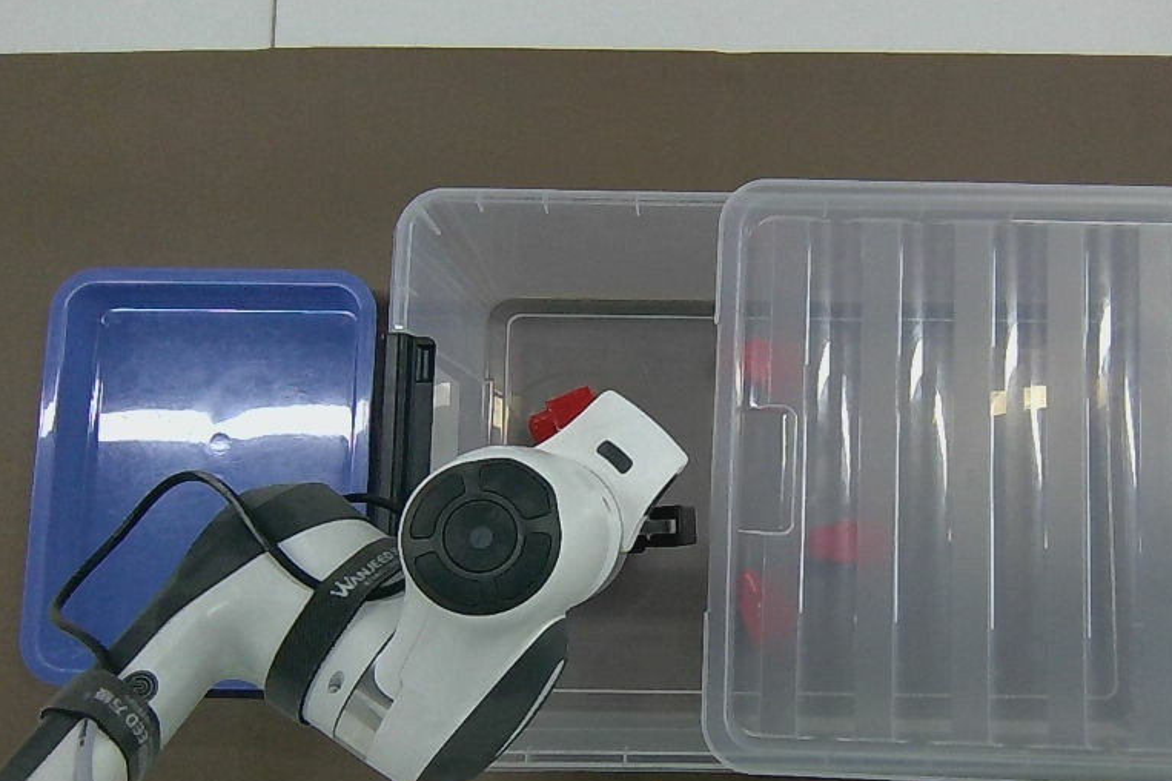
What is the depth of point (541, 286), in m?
0.88
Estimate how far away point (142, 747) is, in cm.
44.7
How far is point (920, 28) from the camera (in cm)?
90.6
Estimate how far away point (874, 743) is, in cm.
66.3
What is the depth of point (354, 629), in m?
0.49
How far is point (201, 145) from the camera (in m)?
0.89
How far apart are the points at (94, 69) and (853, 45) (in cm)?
65.4
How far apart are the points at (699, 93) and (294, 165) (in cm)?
34.8
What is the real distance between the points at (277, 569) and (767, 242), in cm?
38.3
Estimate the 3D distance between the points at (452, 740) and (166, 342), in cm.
56.1
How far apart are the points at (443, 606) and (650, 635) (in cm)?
39.9
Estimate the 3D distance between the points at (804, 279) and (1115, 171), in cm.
36.3
